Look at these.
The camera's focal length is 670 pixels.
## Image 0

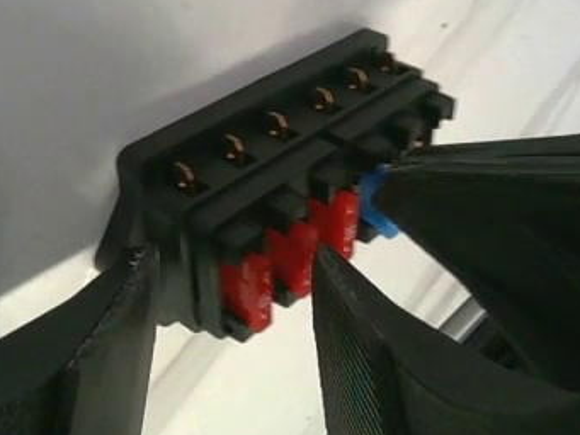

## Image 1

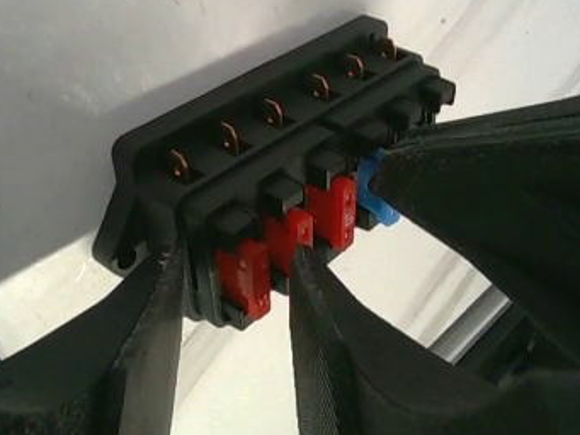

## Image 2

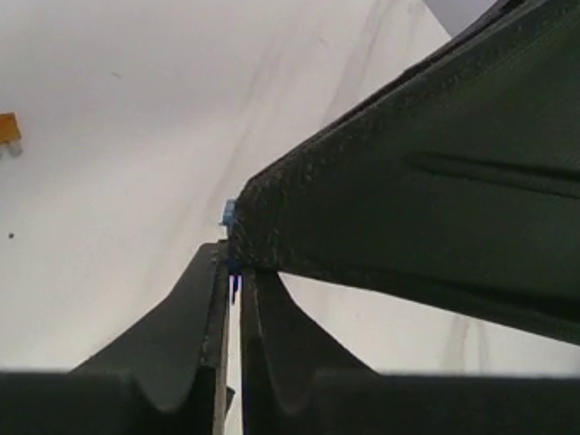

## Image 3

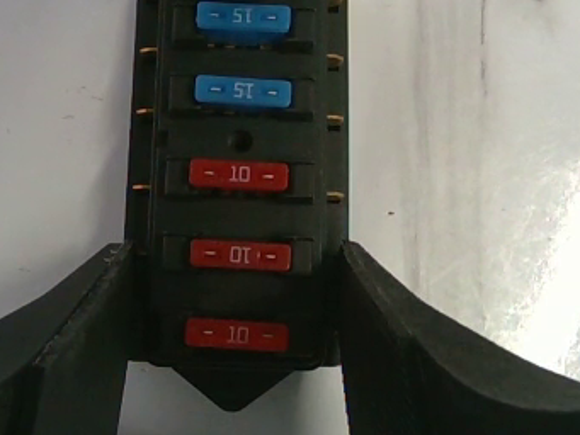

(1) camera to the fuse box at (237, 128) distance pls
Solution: 13.8 centimeters
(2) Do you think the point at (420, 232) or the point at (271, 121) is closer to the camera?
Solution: the point at (271, 121)
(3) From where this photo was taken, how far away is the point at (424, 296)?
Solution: 16.8 centimeters
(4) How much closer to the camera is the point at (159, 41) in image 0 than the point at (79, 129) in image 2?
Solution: 16.1 centimeters
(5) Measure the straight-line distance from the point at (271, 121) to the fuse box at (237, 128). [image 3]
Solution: 0.7 centimeters
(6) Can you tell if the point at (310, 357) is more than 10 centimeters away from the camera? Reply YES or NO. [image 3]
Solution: YES
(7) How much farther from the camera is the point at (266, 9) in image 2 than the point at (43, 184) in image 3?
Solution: 27.8 centimeters
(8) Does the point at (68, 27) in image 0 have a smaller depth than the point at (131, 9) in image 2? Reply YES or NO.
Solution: YES
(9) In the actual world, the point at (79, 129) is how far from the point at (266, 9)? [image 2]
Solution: 18.8 centimeters
